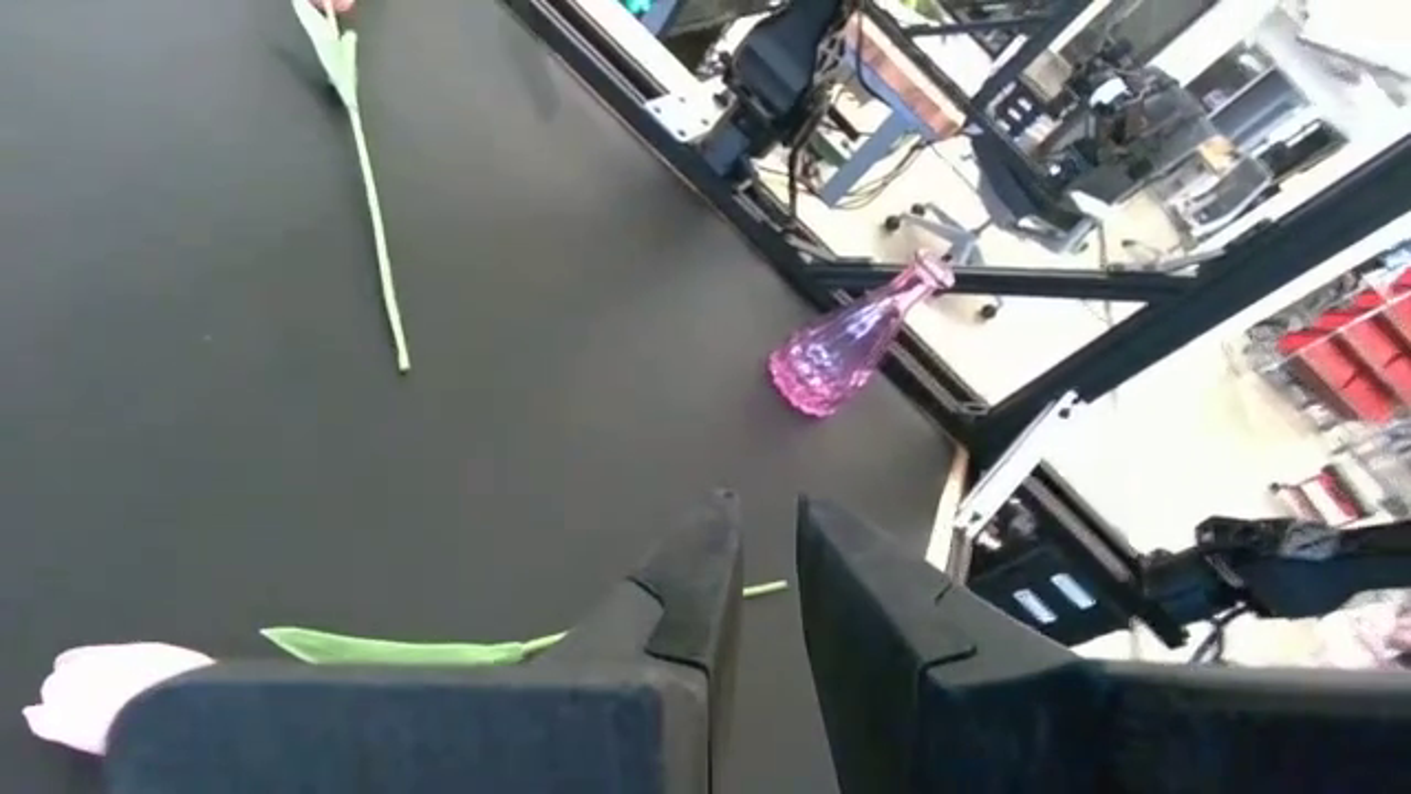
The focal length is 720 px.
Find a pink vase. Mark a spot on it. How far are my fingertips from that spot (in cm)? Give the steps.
Where the fingertips would meet: pixel (776, 528), depth ≈ 11.0 cm
Pink vase: pixel (834, 360), depth ≈ 52.7 cm
Forward = object depth - fingertip depth = 52.7 - 11.0 = 41.7 cm
Right of the fingertips ≈ 8.1 cm
Down from the fingertips ≈ -5.0 cm
Total distance = √(forward² + right² + down²) = √(41.7² + 8.1² + (-5.0)²) = 42.8 cm
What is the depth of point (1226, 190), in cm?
473.3
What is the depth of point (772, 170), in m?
0.659
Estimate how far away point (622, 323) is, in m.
0.489
